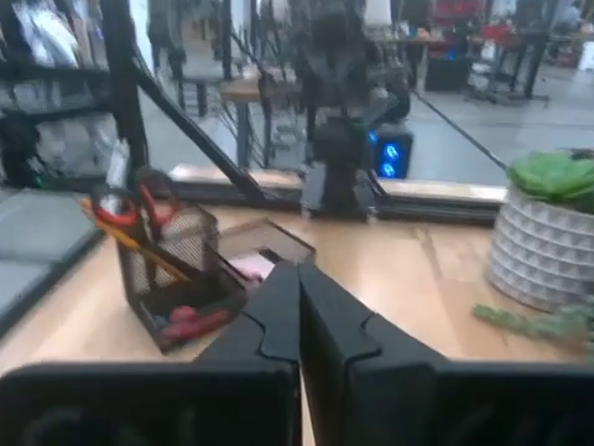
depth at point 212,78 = 2023 millimetres
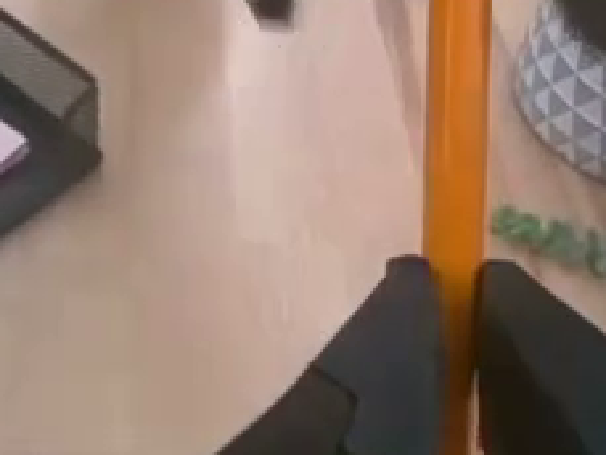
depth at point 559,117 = 445 millimetres
